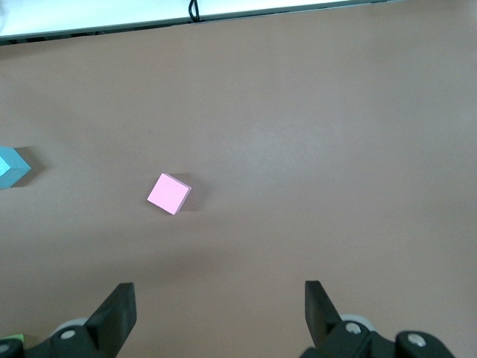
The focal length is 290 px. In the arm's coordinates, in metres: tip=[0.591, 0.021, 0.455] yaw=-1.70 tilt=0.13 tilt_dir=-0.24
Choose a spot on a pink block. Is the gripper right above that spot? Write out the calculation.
Pink block: at (169, 193)
Spot straight below the gripper: (230, 209)
Gap right in the image ≈ -0.116 m
Gap up in the image ≈ 0.039 m
Image right, in the arm's axes = (cos(yaw), sin(yaw)) = (cos(-1.70), sin(-1.70)) = (-0.129, -0.992)
Image up, in the arm's axes = (-sin(yaw), cos(yaw)) = (0.992, -0.129)
Move = gap right × image right + gap up × image up = -0.116 × (-0.129, -0.992) + 0.039 × (0.992, -0.129) = (0.054, 0.110) m
Target = tip + move = (0.591, 0.021) + (0.054, 0.110) = (0.645, 0.131) m
Length of the move = √(0.054² + 0.110²) = 0.123 m
Lined up (within 0.02 m)? 0.123 ≥ 0.02, so no
